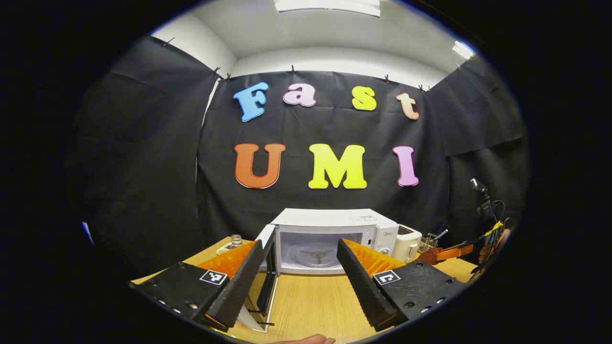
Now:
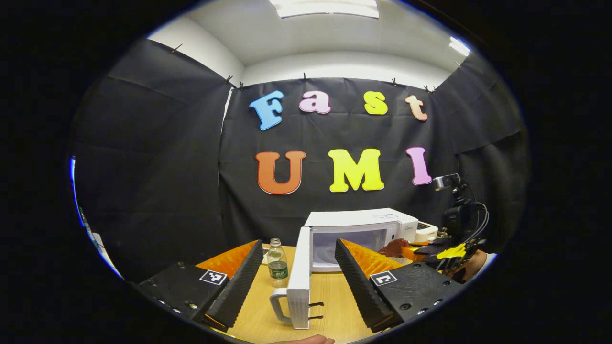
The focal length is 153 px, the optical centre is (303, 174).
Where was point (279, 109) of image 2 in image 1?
[262, 100]
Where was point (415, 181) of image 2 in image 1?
[400, 182]
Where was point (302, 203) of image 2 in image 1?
[278, 199]
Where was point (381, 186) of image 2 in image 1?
[364, 185]
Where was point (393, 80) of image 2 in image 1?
[385, 77]
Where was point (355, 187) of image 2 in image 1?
[335, 184]
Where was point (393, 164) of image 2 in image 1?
[378, 162]
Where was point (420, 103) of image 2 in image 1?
[412, 101]
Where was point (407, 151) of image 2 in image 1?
[394, 149]
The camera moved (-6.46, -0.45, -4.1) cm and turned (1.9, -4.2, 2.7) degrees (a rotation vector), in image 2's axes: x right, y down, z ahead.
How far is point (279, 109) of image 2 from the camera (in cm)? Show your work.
Same point in image 1: (262, 100)
Lens distortion: too large to triangulate
Depth ~ 102.0 cm
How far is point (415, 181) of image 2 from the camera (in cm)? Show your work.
Same point in image 1: (400, 182)
Lens distortion: too large to triangulate
Depth ~ 82.4 cm
